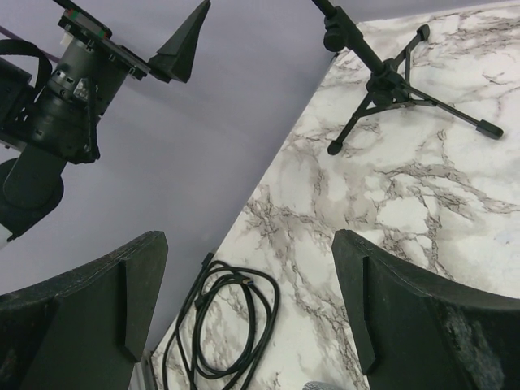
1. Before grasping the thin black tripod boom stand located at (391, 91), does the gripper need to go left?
no
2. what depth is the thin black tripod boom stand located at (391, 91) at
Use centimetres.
about 33.9 centimeters
